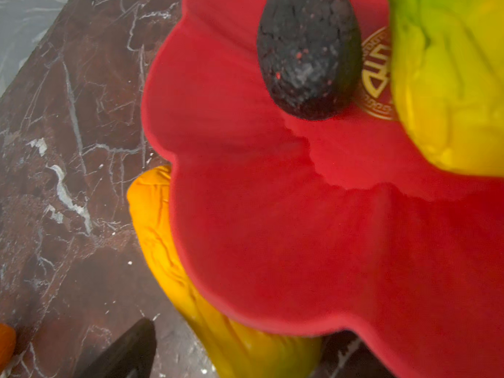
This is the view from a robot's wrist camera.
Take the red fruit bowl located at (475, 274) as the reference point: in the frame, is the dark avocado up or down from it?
Up.
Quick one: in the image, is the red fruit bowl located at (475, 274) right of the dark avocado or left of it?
Right.
